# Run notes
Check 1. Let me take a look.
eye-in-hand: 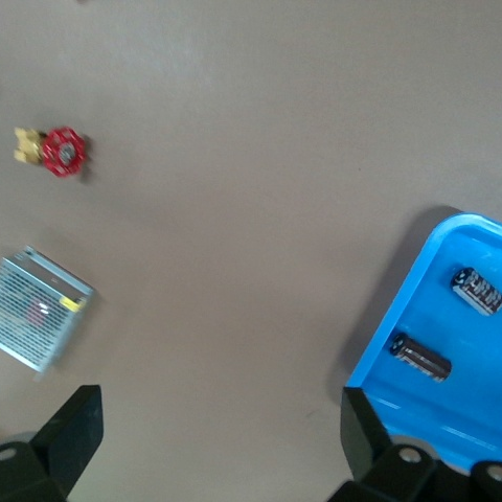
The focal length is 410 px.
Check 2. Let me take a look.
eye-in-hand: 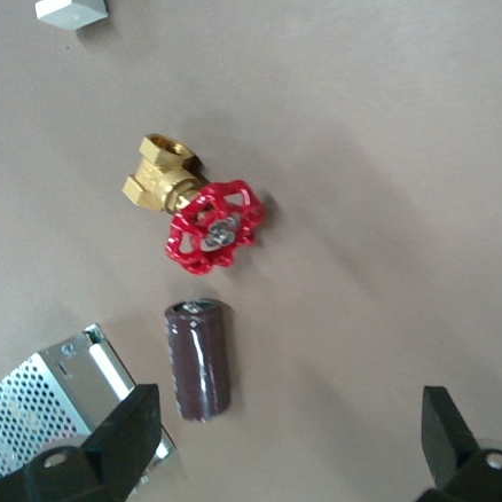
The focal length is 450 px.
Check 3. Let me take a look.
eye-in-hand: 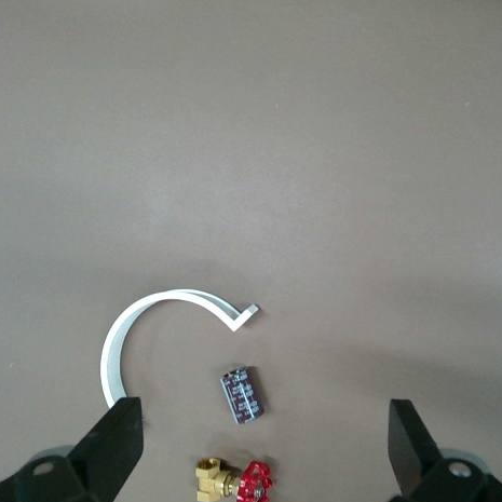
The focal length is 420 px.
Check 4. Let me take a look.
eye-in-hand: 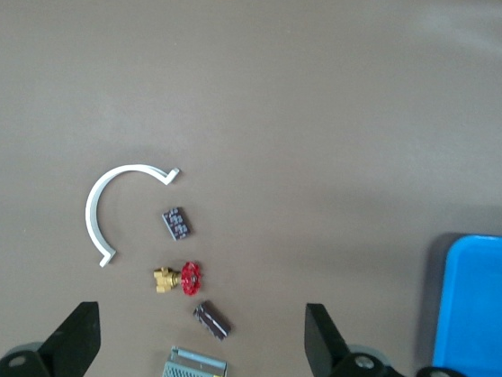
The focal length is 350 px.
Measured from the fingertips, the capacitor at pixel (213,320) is 42 cm away.
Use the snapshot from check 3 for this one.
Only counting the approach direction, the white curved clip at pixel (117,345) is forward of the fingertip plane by 26 cm.
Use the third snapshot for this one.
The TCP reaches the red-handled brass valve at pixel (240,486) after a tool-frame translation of 4 cm left, 16 cm down and 20 cm forward.
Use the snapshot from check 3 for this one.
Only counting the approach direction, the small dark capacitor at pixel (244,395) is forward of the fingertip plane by 22 cm.
